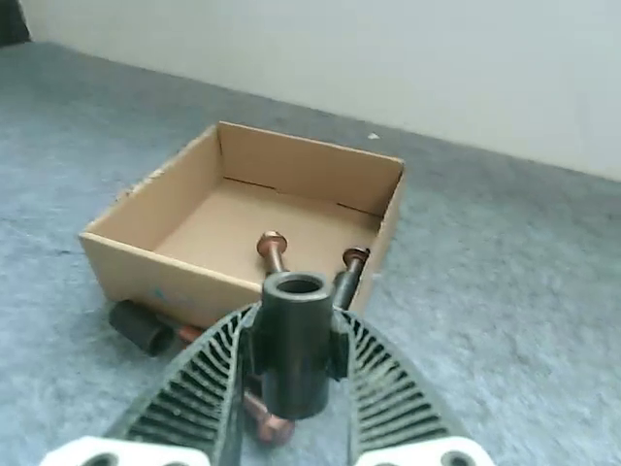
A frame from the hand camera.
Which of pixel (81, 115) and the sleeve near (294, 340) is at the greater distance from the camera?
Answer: Pixel (81, 115)
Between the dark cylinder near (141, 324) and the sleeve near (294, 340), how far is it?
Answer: About 0.165 meters
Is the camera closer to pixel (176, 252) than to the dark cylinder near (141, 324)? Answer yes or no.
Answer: No
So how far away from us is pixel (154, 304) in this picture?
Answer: About 0.254 meters
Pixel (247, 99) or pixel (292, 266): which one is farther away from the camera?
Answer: Pixel (247, 99)
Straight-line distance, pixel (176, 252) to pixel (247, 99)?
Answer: About 0.269 meters
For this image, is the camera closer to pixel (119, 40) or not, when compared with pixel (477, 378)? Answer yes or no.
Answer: No
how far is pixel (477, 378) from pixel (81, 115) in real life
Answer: About 0.464 meters
